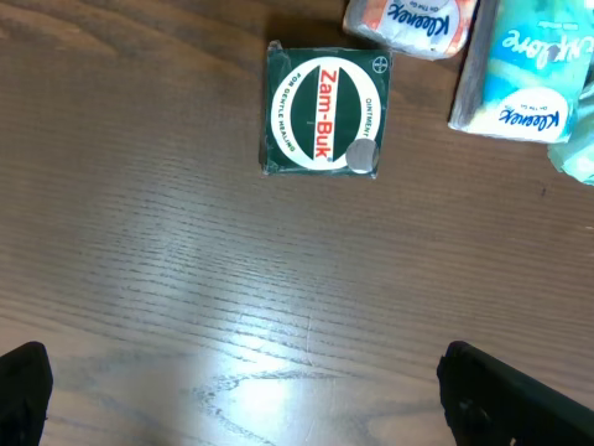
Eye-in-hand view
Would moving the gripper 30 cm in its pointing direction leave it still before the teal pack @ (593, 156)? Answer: No.
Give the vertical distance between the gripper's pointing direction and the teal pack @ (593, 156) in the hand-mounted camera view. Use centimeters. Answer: up 1.5
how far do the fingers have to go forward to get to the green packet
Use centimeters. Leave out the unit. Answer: 13.5
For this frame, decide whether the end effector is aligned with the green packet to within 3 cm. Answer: No.
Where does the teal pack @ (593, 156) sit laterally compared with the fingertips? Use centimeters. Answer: right 17.7
